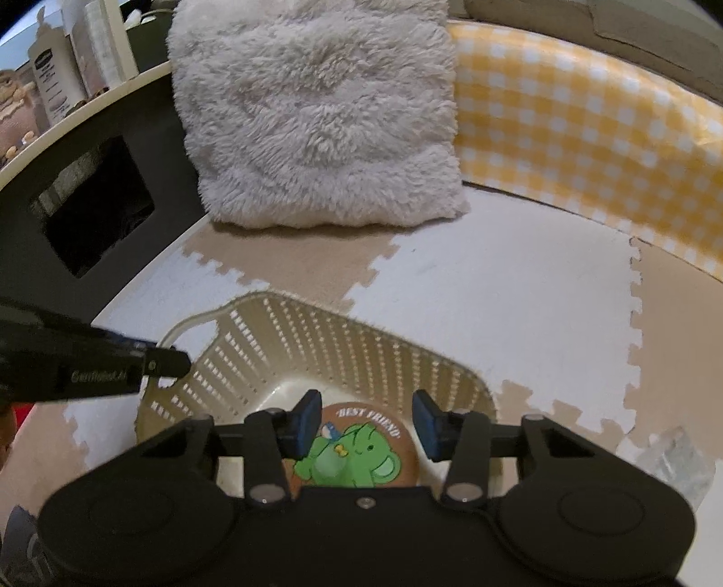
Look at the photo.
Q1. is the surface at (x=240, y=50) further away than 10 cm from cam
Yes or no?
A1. yes

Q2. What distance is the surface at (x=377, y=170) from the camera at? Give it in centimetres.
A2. Its depth is about 33 cm.

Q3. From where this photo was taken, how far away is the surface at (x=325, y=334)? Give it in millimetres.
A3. It's roughly 220 mm from the lens.

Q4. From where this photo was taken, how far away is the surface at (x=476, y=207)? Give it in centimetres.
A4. 41 cm, roughly.

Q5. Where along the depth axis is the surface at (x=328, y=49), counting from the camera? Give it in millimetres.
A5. Approximately 251 mm.

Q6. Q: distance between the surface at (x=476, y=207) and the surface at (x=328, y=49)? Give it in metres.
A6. Somewhere around 0.27 m.

